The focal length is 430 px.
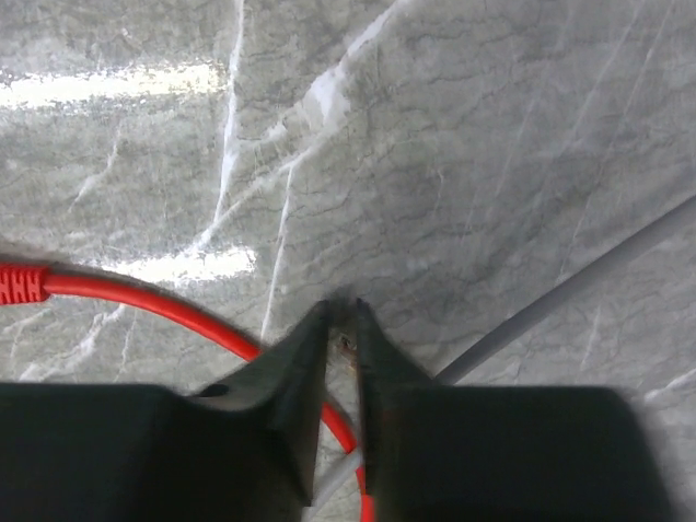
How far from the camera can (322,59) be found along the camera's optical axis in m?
0.12

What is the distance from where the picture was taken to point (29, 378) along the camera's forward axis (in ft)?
0.51

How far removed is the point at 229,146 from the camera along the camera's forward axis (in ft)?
0.42

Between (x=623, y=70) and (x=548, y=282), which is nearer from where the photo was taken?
(x=623, y=70)

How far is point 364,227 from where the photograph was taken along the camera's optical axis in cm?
14.1

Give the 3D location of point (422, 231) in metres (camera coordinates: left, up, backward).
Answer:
(-0.025, 0.010, -0.142)

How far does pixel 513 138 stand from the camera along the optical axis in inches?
5.22

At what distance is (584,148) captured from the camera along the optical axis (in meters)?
0.14

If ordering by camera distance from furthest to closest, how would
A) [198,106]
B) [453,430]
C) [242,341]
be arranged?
[242,341] → [198,106] → [453,430]

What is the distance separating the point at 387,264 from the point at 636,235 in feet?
0.29

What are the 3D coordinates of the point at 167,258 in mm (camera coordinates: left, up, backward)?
(59, 1, -141)

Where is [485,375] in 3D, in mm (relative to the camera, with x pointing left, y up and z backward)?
(-54, -45, -167)

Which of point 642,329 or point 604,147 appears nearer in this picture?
point 604,147

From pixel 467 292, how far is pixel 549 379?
0.06 meters

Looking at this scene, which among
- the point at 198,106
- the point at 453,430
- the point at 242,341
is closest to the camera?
the point at 453,430

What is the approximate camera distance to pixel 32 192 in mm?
130

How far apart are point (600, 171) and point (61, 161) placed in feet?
0.55

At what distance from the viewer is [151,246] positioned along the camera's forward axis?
13.9cm

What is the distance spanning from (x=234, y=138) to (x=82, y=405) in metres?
0.11

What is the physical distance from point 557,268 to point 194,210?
0.410 ft

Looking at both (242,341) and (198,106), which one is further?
(242,341)

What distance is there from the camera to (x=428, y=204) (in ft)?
0.46

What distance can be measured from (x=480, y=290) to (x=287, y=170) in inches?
3.10
